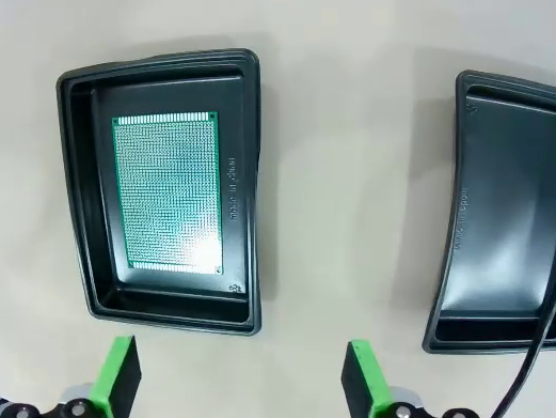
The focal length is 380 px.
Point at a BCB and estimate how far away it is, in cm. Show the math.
Location: (169, 190)
Opposite edges: (164, 114), (170, 270)
Span in pixels = sqrt((170 - 164)**2 + (270 - 114)**2) = 156 px
Real span ~ 11.8 cm
Distance = focal length * real span / span in pixels = 380 * 11.8 / 156 = 28.7 cm
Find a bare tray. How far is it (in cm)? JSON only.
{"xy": [508, 215], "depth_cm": 22.6}
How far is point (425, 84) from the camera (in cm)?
21.3
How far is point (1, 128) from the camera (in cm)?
28.5
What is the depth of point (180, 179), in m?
0.268
